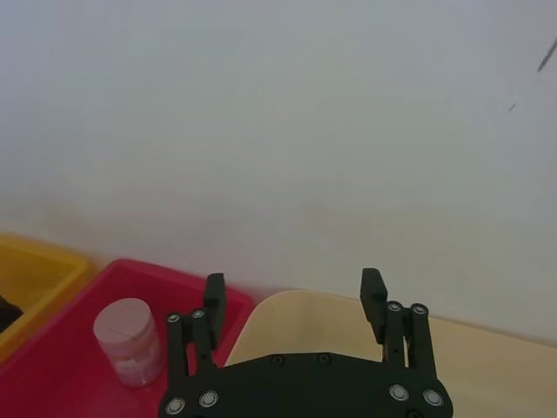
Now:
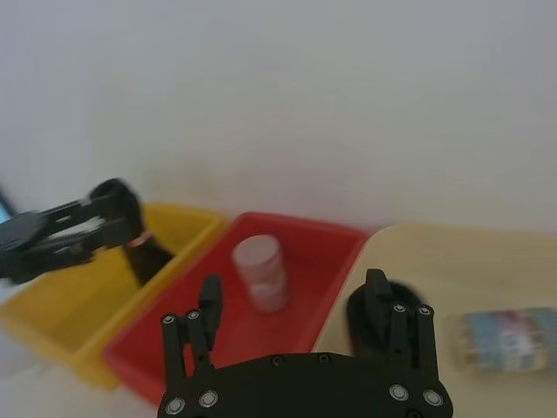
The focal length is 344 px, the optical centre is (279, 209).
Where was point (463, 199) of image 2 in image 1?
[348, 276]
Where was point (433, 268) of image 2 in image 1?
[316, 335]
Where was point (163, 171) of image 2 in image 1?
[14, 199]
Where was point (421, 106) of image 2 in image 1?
[316, 185]
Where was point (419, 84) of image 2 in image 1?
[315, 164]
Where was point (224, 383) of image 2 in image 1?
on the gripper
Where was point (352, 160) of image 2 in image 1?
[241, 224]
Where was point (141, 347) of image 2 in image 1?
out of view
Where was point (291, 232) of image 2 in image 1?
[171, 289]
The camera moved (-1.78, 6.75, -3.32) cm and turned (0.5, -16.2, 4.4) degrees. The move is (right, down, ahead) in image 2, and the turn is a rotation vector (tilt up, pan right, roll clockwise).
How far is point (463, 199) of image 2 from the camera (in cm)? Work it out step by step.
Match in image 1: (348, 276)
Lens distortion: small
With the camera's turn undone = (348, 276) rotated by (-0.5, 16.2, -4.4) degrees = (464, 276)
Disparity in y = 276 - 199 = 77 px
Pixels from centre = 276 - 209 = 67 px
Depth = (focal length * move down - pixels from centre * move ahead) / disparity = (344 * 6.75 - 67 * (-3.32)) / 77 = (2322 - (-222.44)) / 77 = 2544.44 / 77 = 33.0 cm
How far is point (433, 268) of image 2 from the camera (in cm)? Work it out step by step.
Match in image 1: (316, 335)
Lens distortion: small
With the camera's turn undone = (316, 335) rotated by (-0.5, 16.2, -4.4) degrees = (432, 341)
Disparity in y = 341 - 268 = 73 px
Pixels from centre = 341 - 209 = 132 px
Depth = (focal length * move down - pixels from centre * move ahead) / disparity = (344 * 6.75 - 132 * (-3.32)) / 73 = (2322 - (-438.24)) / 73 = 2760.24 / 73 = 37.8 cm
